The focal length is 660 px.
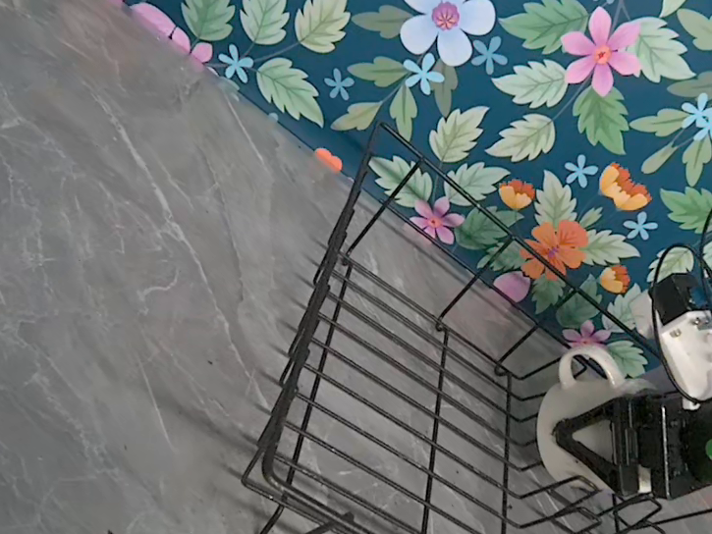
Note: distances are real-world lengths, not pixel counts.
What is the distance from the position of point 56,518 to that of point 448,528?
0.278 metres

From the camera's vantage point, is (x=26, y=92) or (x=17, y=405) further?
(x=26, y=92)

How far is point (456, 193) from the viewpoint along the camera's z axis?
0.712 meters

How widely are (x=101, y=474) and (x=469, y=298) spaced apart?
16.35 inches

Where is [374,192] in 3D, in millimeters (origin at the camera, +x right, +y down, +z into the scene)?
(23, -72, 705)

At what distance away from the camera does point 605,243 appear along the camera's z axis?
71.0 cm

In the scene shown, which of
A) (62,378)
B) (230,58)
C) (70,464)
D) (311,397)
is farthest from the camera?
(230,58)

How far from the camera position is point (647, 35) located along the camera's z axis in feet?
1.899

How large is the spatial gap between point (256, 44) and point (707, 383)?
1.621 ft

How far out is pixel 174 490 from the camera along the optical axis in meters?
0.407

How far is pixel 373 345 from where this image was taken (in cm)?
57.1

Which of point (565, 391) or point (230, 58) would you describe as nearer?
point (565, 391)

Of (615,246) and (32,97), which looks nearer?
(32,97)

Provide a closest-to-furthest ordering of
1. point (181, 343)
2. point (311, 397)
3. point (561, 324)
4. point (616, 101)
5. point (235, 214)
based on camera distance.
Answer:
1. point (181, 343)
2. point (311, 397)
3. point (235, 214)
4. point (616, 101)
5. point (561, 324)

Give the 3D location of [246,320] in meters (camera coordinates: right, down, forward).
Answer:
(-0.080, 0.039, 0.509)

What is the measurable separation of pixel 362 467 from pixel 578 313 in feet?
1.300

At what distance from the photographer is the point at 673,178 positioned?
2.131 feet

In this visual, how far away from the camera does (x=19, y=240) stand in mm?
443

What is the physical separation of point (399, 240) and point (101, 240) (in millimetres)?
297

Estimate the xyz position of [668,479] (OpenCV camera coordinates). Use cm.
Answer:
(21.4, 13.6, 42.2)

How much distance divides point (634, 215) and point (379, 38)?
0.320 meters

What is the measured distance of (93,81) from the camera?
0.558 meters

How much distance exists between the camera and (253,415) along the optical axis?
46.6 centimetres
